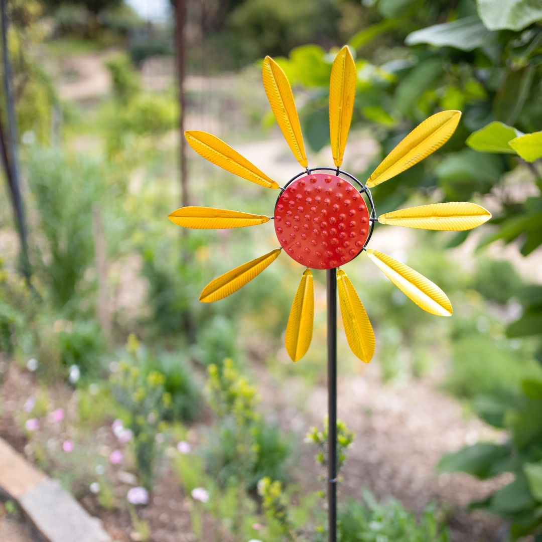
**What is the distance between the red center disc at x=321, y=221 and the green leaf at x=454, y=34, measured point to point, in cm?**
41.0 centimeters

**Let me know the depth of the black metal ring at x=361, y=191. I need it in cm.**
84.4 centimeters

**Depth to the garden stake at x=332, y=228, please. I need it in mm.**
797 millimeters

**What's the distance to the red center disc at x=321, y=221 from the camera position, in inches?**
31.4 inches

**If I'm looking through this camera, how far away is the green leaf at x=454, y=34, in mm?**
1032 millimeters

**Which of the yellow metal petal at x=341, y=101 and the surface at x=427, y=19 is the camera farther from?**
the surface at x=427, y=19

